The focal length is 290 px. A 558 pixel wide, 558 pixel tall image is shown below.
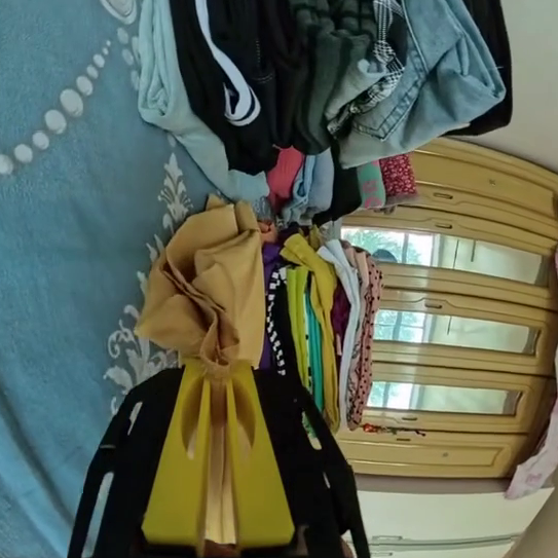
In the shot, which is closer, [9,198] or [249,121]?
[9,198]

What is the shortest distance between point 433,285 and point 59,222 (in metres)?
1.98

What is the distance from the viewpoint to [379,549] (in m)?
1.71

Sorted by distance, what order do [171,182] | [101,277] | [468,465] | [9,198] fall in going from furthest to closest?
1. [468,465]
2. [171,182]
3. [101,277]
4. [9,198]

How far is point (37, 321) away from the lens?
154 mm

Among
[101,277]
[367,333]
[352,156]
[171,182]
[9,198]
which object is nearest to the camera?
[9,198]

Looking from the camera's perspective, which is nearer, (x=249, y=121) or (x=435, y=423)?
(x=249, y=121)

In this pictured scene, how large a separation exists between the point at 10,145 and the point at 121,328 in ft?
0.63

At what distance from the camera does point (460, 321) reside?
1.80 m

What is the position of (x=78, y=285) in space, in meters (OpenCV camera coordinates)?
(-0.160, -0.004, 0.200)

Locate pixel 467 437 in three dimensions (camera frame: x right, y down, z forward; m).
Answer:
(1.558, 1.075, 1.818)

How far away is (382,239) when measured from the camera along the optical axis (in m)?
1.80

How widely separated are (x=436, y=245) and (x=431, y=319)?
473 mm

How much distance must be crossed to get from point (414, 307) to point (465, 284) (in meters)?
0.39

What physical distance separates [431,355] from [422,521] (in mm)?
1465

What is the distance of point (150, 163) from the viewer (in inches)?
12.41

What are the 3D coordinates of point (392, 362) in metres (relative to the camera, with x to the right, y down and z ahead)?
(0.796, 0.522, 1.888)

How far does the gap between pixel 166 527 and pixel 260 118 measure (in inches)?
17.44

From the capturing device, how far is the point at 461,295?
1.77 meters

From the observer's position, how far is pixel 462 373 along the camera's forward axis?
1.83m

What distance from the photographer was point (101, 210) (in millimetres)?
233

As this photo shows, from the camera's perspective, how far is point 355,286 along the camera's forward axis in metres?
0.68
